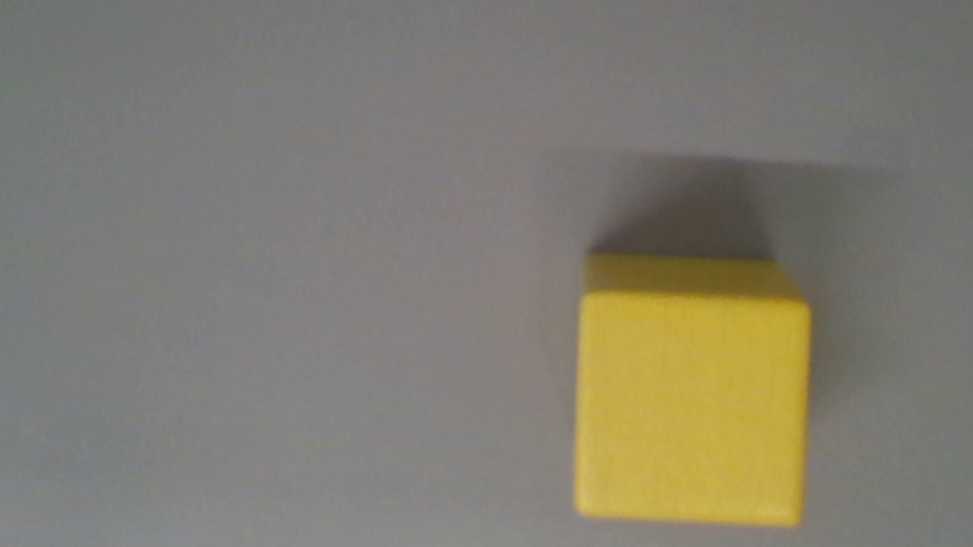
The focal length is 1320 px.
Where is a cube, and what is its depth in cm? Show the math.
Position in the image: (695, 342)
Opposite edges: (686, 519), (698, 260)
Size in pixels = √((698 − 686)² + (519 − 260)²) = 259 px
True size ≈ 5.4 cm
Depth = focal length × true size ÷ size in pixels = 1320 × 5.4 ÷ 259 = 27.5 cm
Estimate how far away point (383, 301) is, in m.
0.30
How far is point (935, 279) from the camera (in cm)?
29.1
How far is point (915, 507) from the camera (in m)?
0.30
